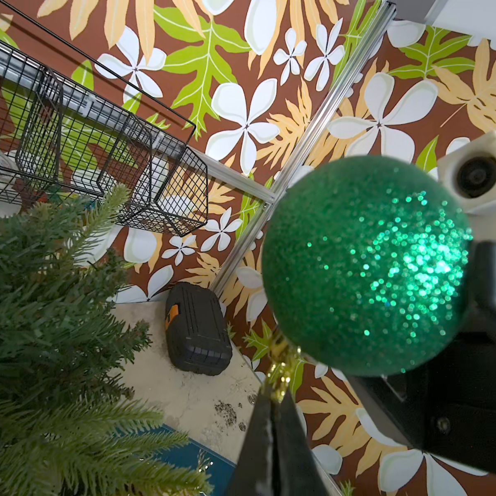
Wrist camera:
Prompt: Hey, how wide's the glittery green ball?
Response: 1.8 inches

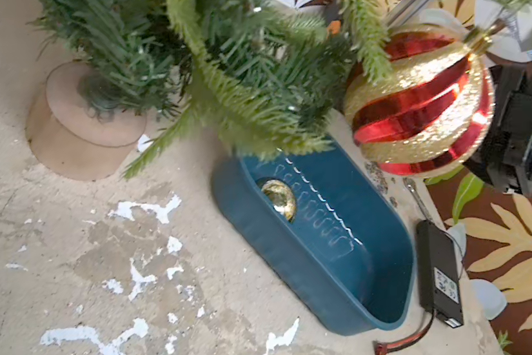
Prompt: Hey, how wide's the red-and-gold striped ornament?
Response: 2.8 inches

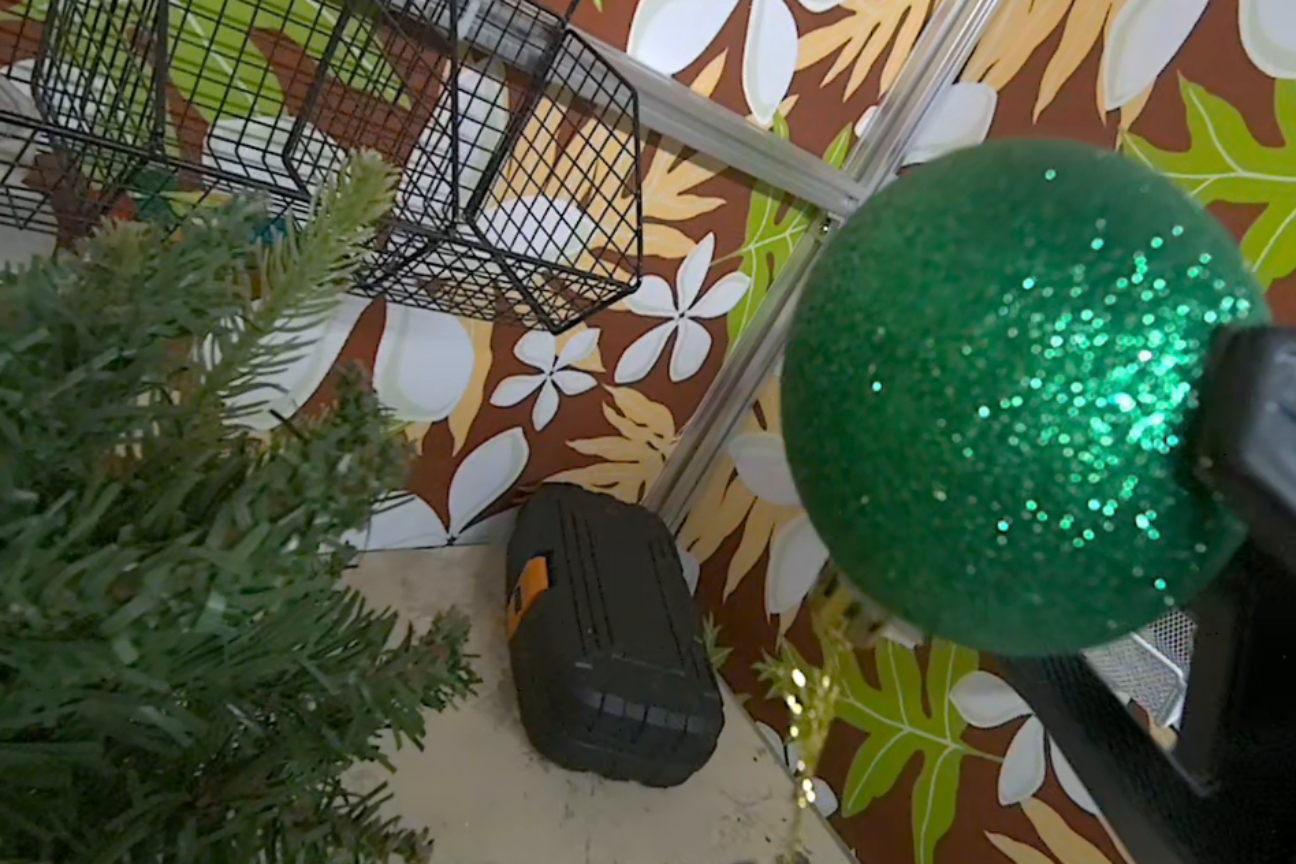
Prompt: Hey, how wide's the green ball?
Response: 1.7 inches

